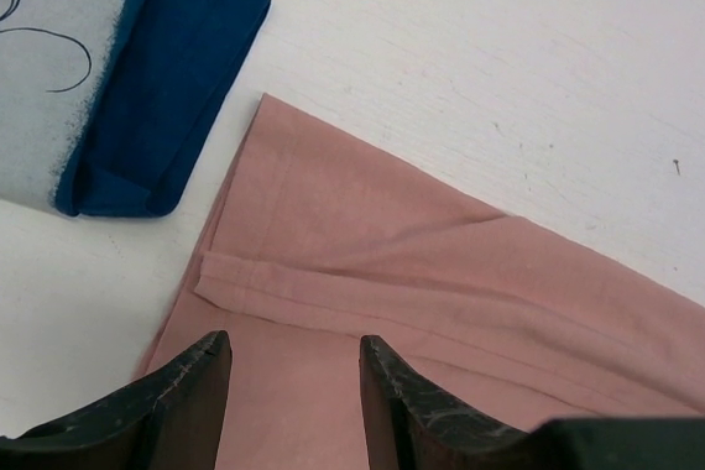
Q: If I want a cropped picture showing the hem at (332, 286) without the folded navy tee at (160, 99), should I cut from the left or right side?
A: left
Q: With pixel x growing to the right, is the gripper's x-coordinate larger or smaller than the folded navy tee at (160, 99)'s in the camera image?
A: larger
